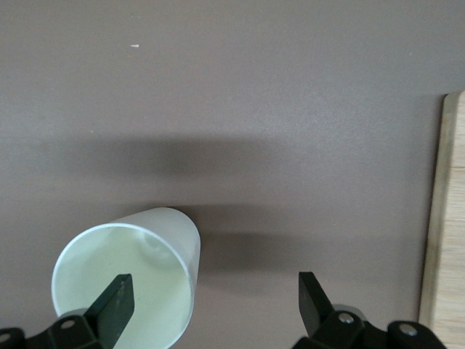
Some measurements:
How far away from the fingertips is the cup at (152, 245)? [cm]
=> Approx. 8.2 cm
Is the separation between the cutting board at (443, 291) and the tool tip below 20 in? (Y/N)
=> Y
